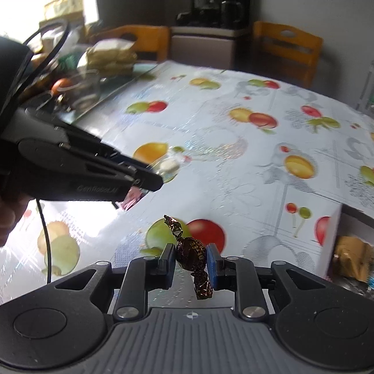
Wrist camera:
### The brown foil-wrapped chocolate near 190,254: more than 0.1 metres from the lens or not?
yes

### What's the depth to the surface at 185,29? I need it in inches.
approx. 38 inches

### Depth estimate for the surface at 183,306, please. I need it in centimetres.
approx. 19 centimetres

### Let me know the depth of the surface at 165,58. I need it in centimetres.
approx. 66 centimetres

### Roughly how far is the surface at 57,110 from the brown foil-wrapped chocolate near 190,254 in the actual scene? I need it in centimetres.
approx. 55 centimetres

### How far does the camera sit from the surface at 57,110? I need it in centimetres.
approx. 48 centimetres

